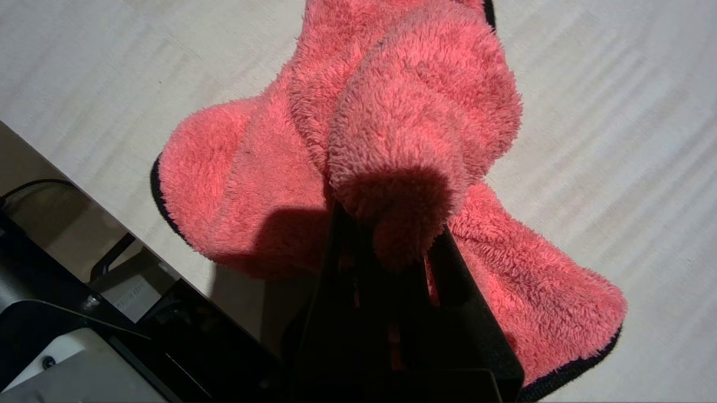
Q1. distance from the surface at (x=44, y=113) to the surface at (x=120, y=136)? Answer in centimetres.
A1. about 3.1 cm

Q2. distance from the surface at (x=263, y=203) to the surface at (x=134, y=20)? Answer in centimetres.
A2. about 10.4 cm

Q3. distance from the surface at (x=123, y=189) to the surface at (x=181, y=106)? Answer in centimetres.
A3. about 4.1 cm

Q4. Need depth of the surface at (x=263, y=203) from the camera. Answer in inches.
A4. about 4.9 in

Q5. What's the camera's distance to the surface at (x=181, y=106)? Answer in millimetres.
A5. about 157 mm

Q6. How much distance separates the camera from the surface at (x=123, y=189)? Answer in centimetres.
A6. about 15.2 cm

